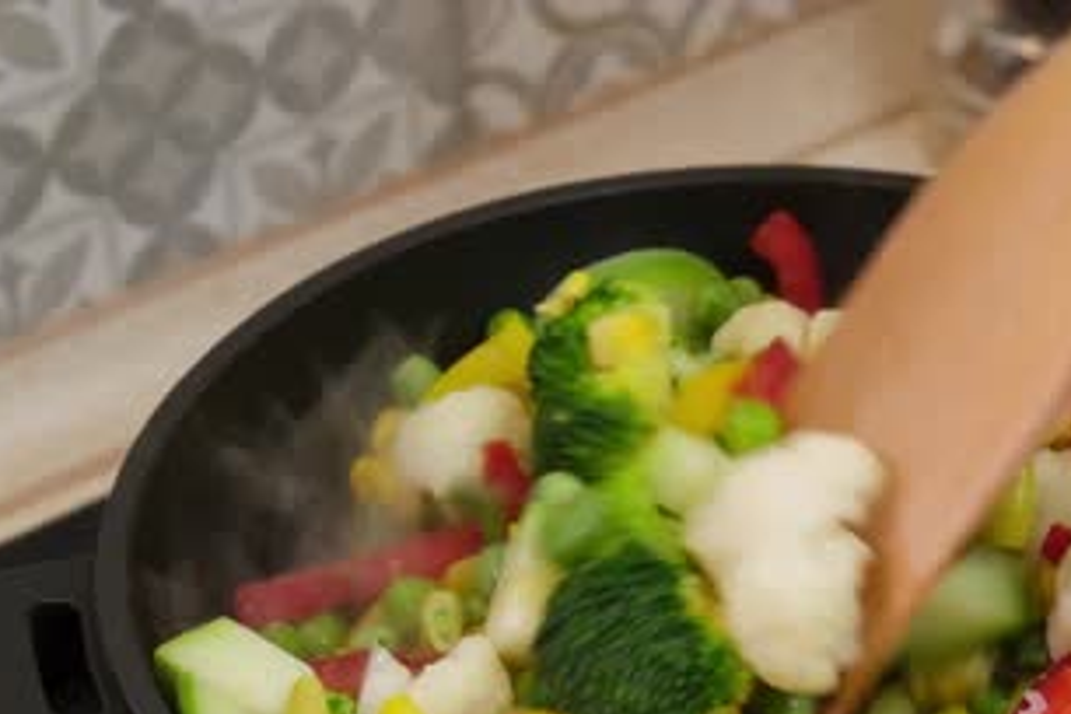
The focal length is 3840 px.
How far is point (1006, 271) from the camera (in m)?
0.726
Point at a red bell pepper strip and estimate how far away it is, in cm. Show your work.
Pixel: (351, 579)
Edges: (236, 614), (484, 537)
Size in pixels = √((484 - 236)² + (614 - 537)²) = 260 px
Real size ≈ 5.3 cm
Depth = focal length · real size / size in pixels = 3840 · 5.3 / 260 = 78.3 cm
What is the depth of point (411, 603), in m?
0.764
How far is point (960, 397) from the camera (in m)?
0.727
